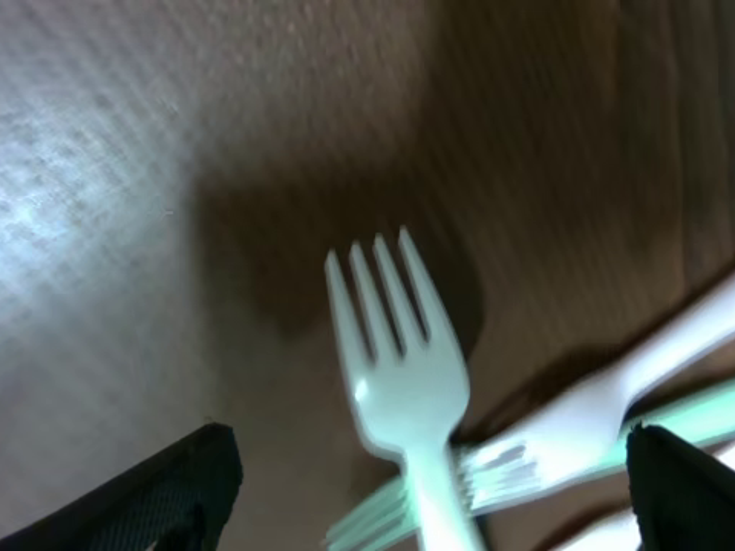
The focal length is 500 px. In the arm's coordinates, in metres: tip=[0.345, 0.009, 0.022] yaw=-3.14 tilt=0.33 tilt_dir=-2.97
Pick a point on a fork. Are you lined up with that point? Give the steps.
Fork: pixel (405, 380)
Where the gripper would land: (402, 406)
Error right in the picture: about 0.001 m
Error up in the picture: about 0.004 m
Picture right, in the arm's axes = (cos(yaw), sin(yaw)) = (cos(-3.14), sin(-3.14)) = (-1.000, -0.002)
Picture up, in the arm's axes = (-sin(yaw), cos(yaw)) = (0.002, -1.000)
Move = error right * picture right + error up * picture up = 0.001 * (-1.000, -0.002) + 0.004 * (0.002, -1.000) = (-0.001, -0.004) m
Goal = tip + move = (0.345, 0.009) + (-0.001, -0.004) = (0.344, 0.005) m
Length of the move = sqrt((-0.001)^2 + (-0.004)^2) = 0.004 m
Lined up (within 0.02 m)? 0.004 < 0.02, so yes
